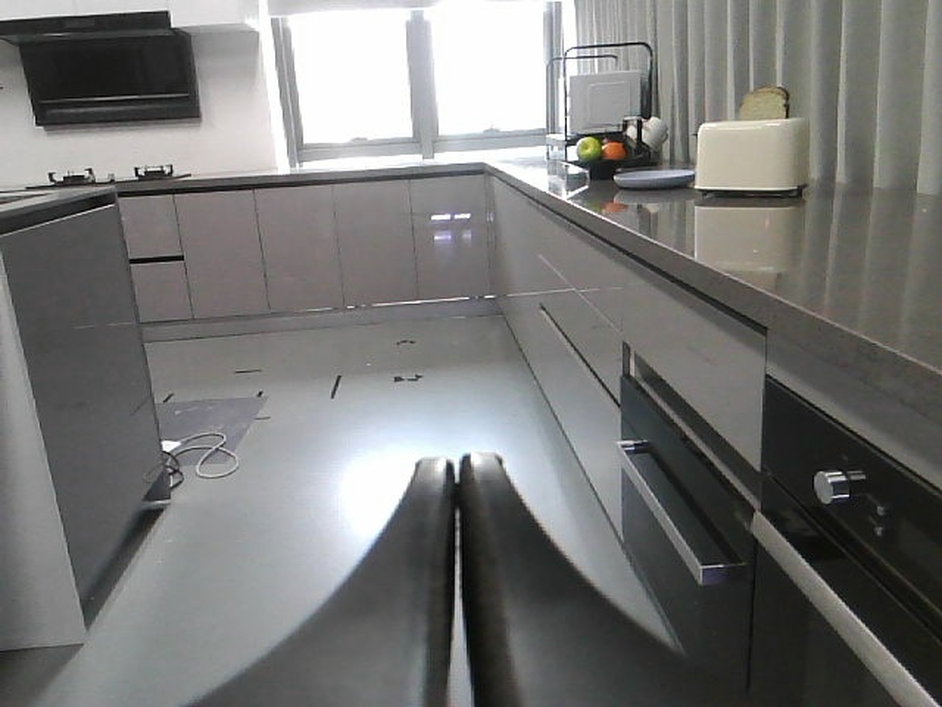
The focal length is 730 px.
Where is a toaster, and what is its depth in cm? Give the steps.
Location: (752, 153)
Opposite edges: (751, 121), (751, 192)
Size in pixels = 192 − 121 = 71 px
Physical size ≈ 14.6 cm
Distance from the camera = focal length × physical size ÷ size in pixels = 730 × 14.6 ÷ 71 = 150.1 cm
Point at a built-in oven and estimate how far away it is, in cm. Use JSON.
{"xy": [839, 589], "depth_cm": 70.5}
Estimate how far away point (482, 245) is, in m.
4.019
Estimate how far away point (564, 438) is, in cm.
241.6
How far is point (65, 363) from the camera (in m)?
1.621
